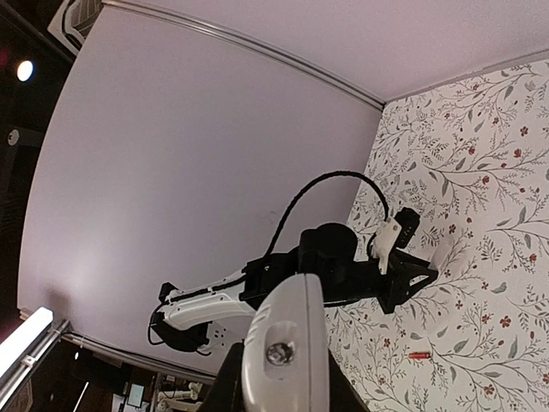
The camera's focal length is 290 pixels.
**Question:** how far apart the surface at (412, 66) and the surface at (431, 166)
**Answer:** 0.259 meters

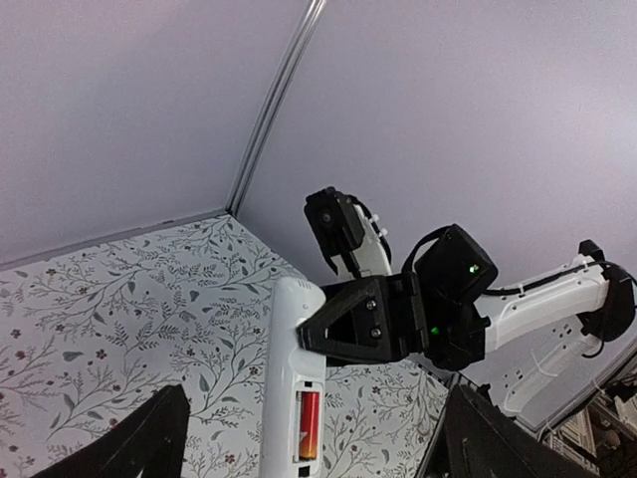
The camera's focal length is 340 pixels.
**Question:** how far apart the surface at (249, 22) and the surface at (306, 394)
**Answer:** 0.694 meters

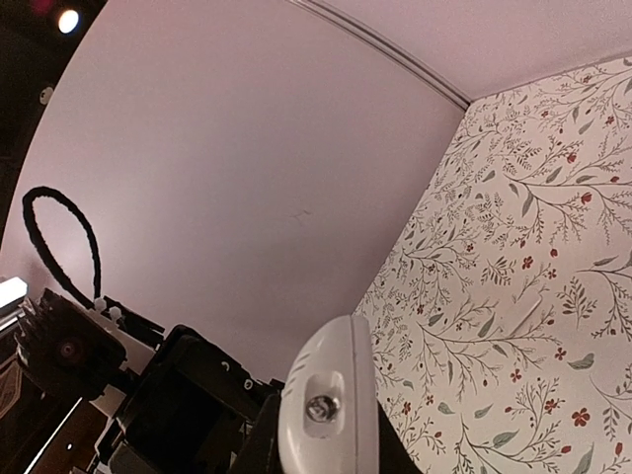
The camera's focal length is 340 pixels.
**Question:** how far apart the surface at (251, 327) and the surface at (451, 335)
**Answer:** 0.511 meters

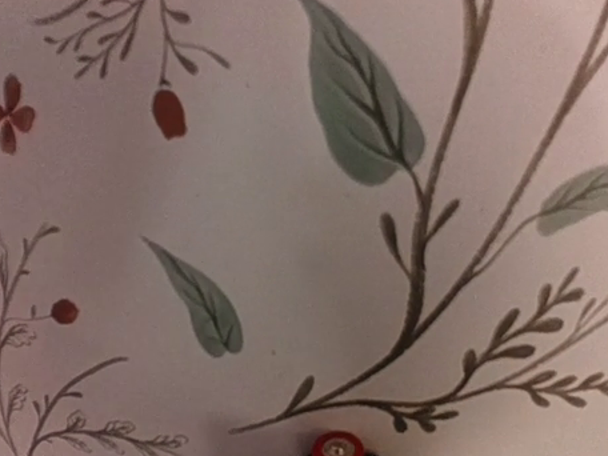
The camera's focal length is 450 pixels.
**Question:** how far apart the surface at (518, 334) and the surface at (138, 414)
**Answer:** 0.083 meters

